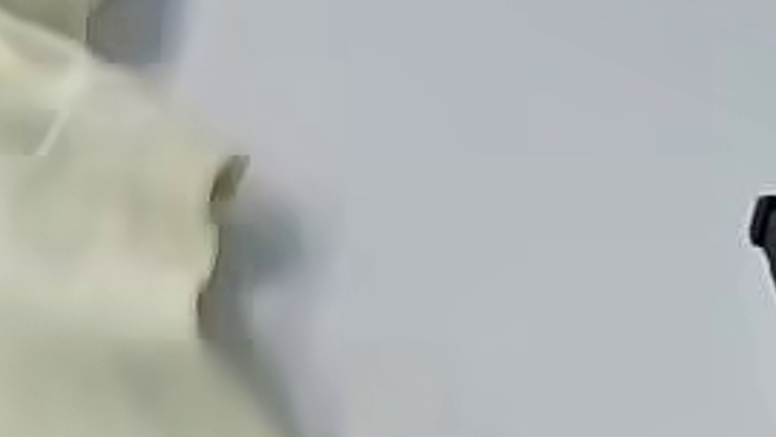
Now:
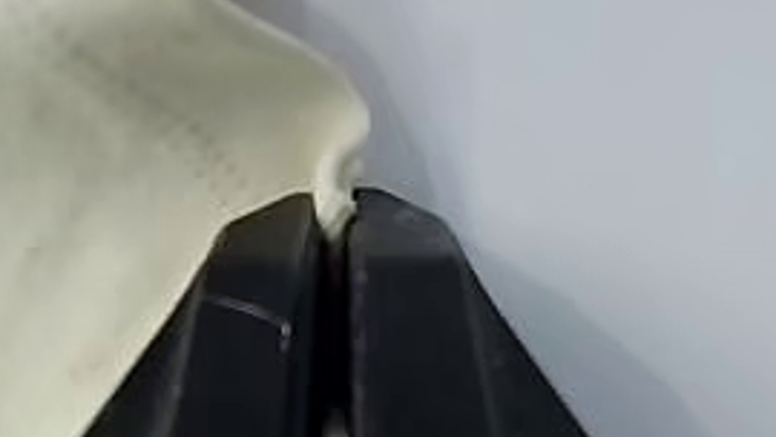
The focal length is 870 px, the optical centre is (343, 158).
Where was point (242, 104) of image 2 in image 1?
[192, 397]
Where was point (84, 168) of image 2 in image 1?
[83, 415]
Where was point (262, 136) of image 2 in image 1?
[199, 419]
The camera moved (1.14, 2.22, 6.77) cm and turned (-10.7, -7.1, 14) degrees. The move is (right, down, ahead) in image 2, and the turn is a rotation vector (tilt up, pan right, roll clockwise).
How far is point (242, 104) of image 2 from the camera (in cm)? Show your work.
Same point in image 1: (192, 397)
Lens distortion: small
With the camera's turn undone = (192, 397) rotated by (10.7, 7.1, -14) degrees = (344, 244)
Disparity in y = 244 - 104 = 140 px
Pixels from centre = 244 - 158 = 86 px
Depth = (focal length * move down - pixels from centre * move ahead) / disparity = (870 * 2.22 - 86 * 6.77) / 140 = (1931.4 - 582.22) / 140 = 1349.18 / 140 = 9.6 cm
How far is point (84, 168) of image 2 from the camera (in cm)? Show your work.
Same point in image 1: (83, 415)
Lens distortion: small
With the camera's turn undone = (83, 415) rotated by (10.7, 7.1, -14) degrees = (250, 281)
Disparity in x = 250 - 84 = 166 px
Pixels from centre = 250 - 343 = -93 px
Depth = (focal length * move right - pixels from centre * move ahead) / disparity = (870 * 1.14 - (-93) * 6.77) / 166 = (991.8 - (-629.61)) / 166 = 1621.41 / 166 = 9.8 cm
